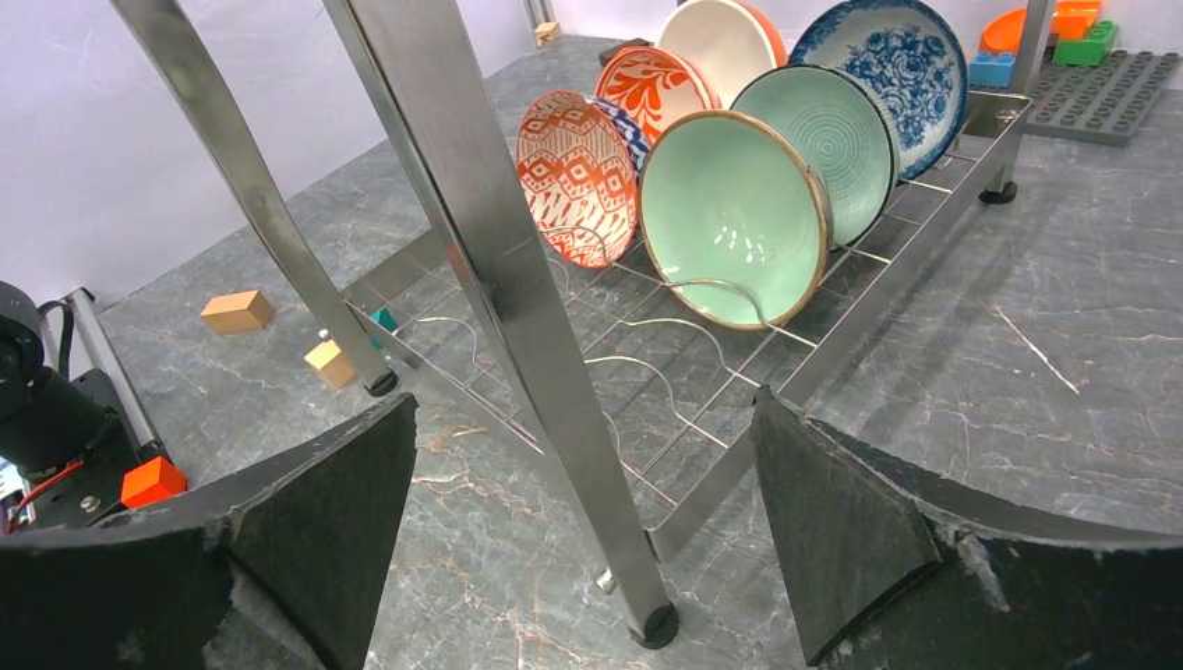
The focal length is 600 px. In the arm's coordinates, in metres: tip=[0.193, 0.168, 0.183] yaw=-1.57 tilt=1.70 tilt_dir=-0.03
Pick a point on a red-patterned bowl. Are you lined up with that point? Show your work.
Red-patterned bowl: at (576, 176)
Spot straight below the gripper: (678, 653)
Offset right in the picture ≈ -0.031 m
Offset up in the picture ≈ 0.308 m
Picture right, in the arm's axes = (cos(yaw), sin(yaw)) = (cos(-1.57), sin(-1.57)) = (0.001, -1.000)
Picture up, in the arm's axes = (-sin(yaw), cos(yaw)) = (1.000, 0.001)
Move = offset right * picture right + offset up * picture up = -0.031 * (0.001, -1.000) + 0.308 * (1.000, 0.001) = (0.308, 0.031) m
Target = tip + move = (0.193, 0.168) + (0.308, 0.031) = (0.501, 0.199) m
Distance to move = sqrt(0.308^2 + 0.031^2) = 0.310 m
Lined up (within 0.02 m)? 0.310 >= 0.02, so no
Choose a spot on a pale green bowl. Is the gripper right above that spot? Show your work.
Pale green bowl: at (727, 217)
Spot straight below the gripper: (678, 653)
Offset right in the picture ≈ 0.062 m
Offset up in the picture ≈ 0.197 m
Picture right, in the arm's axes = (cos(yaw), sin(yaw)) = (cos(-1.57), sin(-1.57)) = (0.001, -1.000)
Picture up, in the arm's axes = (-sin(yaw), cos(yaw)) = (1.000, 0.001)
Move = offset right * picture right + offset up * picture up = 0.062 * (0.001, -1.000) + 0.197 * (1.000, 0.001) = (0.197, -0.062) m
Target = tip + move = (0.193, 0.168) + (0.197, -0.062) = (0.390, 0.106) m
Distance to move = sqrt(0.197^2 + (-0.062)^2) = 0.207 m
Lined up (within 0.02 m)? 0.207 >= 0.02, so no
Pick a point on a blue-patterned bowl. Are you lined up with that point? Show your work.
Blue-patterned bowl: at (893, 57)
Spot straight below the gripper: (678, 653)
Offset right in the picture ≈ 0.192 m
Offset up in the picture ≈ 0.316 m
Picture right, in the arm's axes = (cos(yaw), sin(yaw)) = (cos(-1.57), sin(-1.57)) = (0.001, -1.000)
Picture up, in the arm's axes = (-sin(yaw), cos(yaw)) = (1.000, 0.001)
Move = offset right * picture right + offset up * picture up = 0.192 * (0.001, -1.000) + 0.316 * (1.000, 0.001) = (0.316, -0.192) m
Target = tip + move = (0.193, 0.168) + (0.316, -0.192) = (0.509, -0.024) m
Distance to move = sqrt(0.316^2 + (-0.192)^2) = 0.370 m
Lined up (within 0.02 m)? 0.370 >= 0.02, so no
